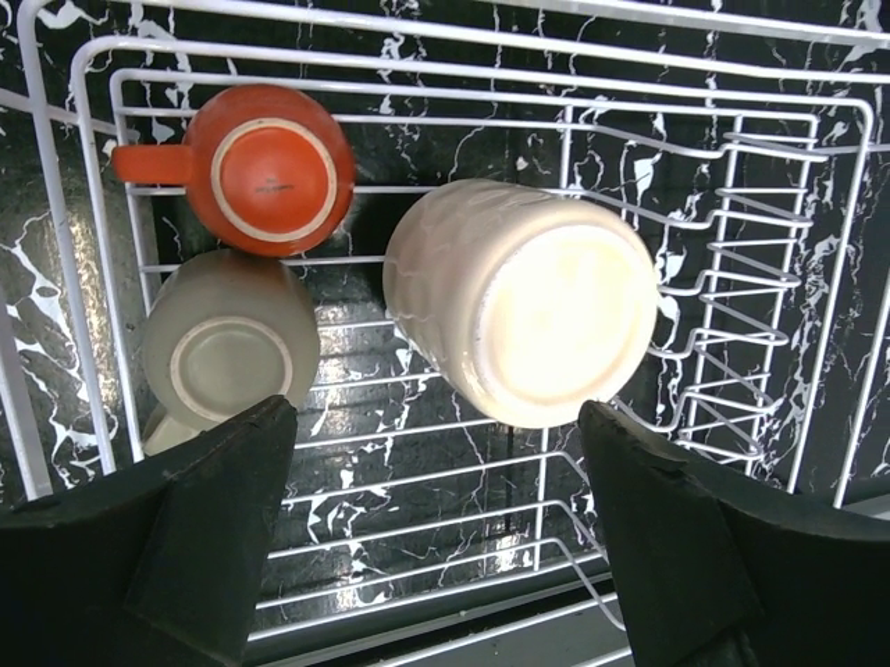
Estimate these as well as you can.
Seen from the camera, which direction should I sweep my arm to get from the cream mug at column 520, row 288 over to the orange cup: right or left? Left
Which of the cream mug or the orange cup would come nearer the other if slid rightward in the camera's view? The orange cup
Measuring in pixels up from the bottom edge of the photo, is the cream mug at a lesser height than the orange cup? Yes
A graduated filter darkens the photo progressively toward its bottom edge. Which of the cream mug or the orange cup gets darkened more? The cream mug
